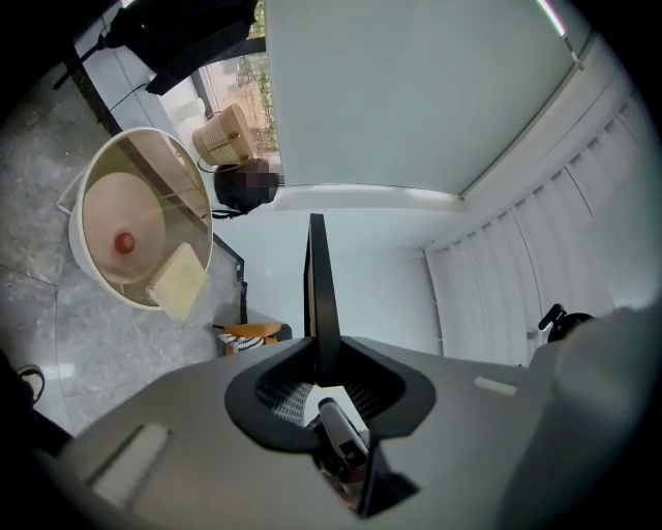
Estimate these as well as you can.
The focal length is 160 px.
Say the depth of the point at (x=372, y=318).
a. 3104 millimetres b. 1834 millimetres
b
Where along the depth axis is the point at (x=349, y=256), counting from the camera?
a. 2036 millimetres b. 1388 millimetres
a
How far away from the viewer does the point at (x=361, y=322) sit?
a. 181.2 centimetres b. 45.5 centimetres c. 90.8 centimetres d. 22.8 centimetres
a
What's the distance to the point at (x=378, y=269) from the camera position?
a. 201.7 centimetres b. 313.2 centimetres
a
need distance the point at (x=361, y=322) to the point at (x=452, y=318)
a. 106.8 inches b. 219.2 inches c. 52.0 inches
c
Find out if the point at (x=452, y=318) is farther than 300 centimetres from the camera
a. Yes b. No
b
